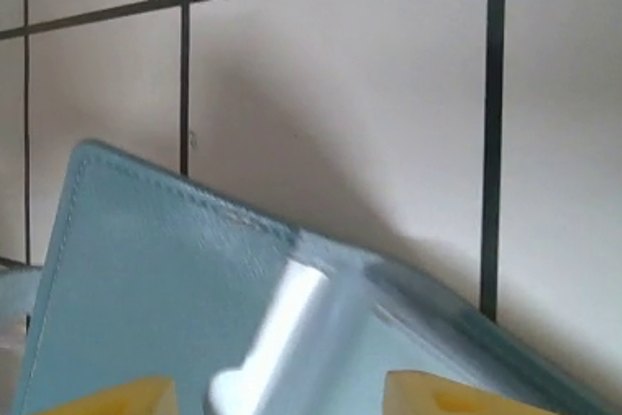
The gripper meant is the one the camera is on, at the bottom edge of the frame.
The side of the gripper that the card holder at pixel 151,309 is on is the left.
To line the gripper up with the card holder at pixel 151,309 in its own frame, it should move 3.1 centimeters to the left and 3.3 centimeters down.
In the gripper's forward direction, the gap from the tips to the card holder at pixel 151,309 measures 6.2 centimeters.
